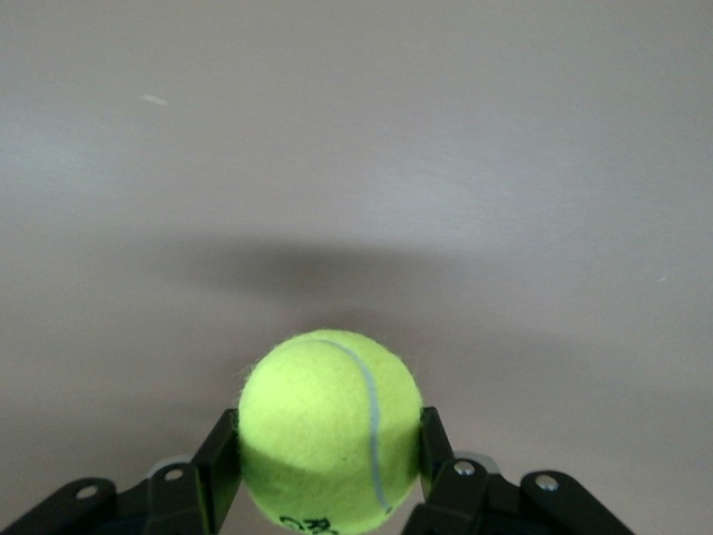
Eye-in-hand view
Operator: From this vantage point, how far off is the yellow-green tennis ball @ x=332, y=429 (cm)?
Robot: 13.1cm
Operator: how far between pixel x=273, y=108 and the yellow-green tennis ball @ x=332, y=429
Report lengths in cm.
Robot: 20.6cm
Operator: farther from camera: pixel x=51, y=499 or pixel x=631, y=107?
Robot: pixel x=631, y=107
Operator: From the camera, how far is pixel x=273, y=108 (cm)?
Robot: 26.6cm
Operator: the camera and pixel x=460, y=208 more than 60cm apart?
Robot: nope
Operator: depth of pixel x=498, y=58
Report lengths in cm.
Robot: 25.3cm
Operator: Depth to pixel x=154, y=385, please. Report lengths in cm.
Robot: 28.7cm
